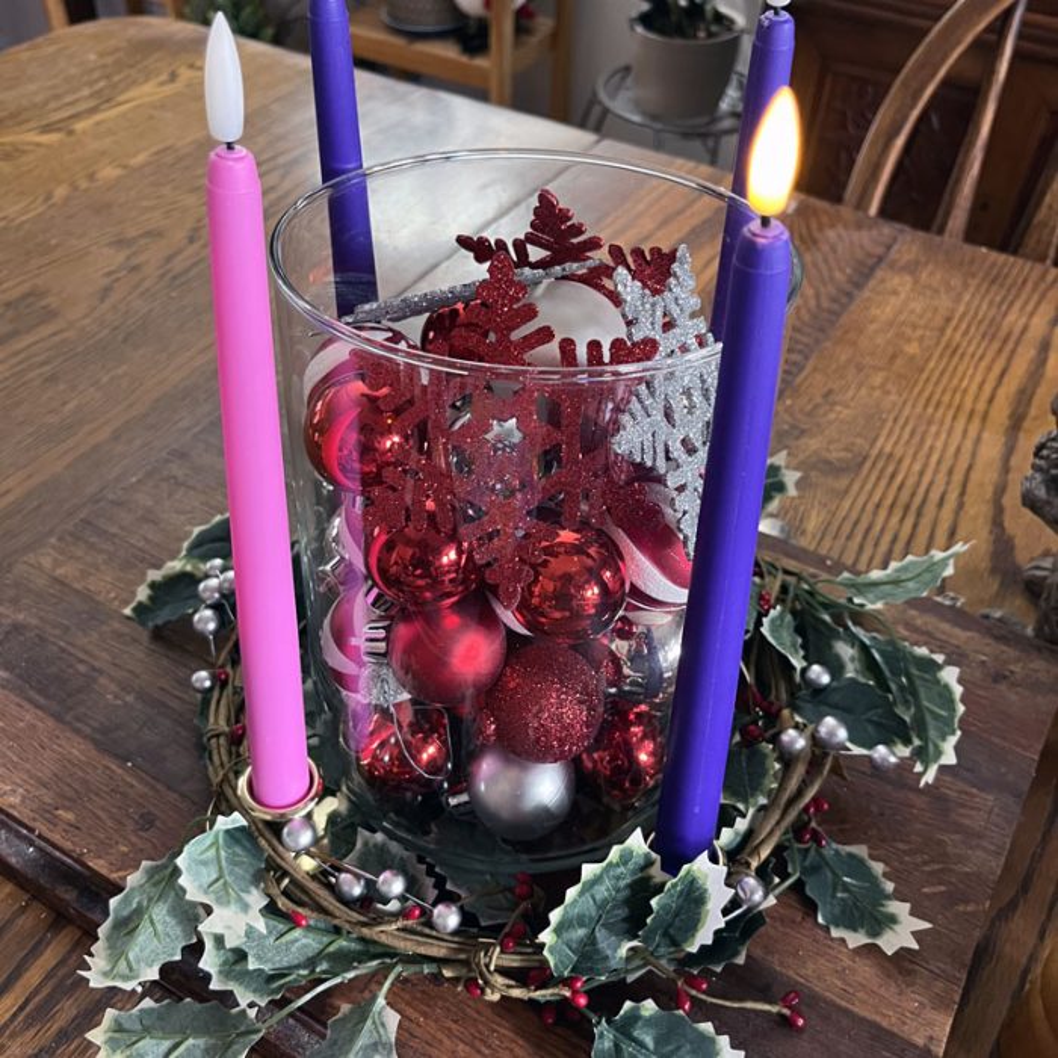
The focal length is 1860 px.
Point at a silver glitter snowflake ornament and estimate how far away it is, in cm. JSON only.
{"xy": [670, 395], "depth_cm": 59.2}
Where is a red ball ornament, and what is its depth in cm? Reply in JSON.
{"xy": [351, 430], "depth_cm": 62.4}
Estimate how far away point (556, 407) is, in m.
0.59
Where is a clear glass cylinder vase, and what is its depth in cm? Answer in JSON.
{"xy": [501, 484], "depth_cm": 60.9}
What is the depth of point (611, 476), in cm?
61.7
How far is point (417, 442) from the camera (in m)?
0.61
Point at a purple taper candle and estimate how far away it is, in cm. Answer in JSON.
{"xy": [727, 505], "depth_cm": 56.1}
